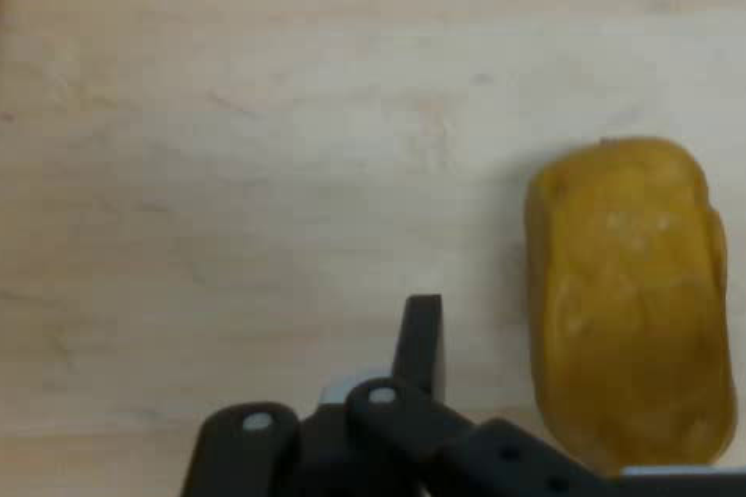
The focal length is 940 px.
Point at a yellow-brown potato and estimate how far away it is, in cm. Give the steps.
Location: (627, 246)
Endpoints: (530, 311), (724, 299)
Size in pixels = √((724 - 530)² + (311 - 299)²) = 194 px
Actual size ≈ 4.8 cm
Distance = focal length × actual size / size in pixels = 940 × 4.8 / 194 = 23.3 cm
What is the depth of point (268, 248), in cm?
27.3
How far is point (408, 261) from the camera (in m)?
0.273
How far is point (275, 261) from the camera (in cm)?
27.2
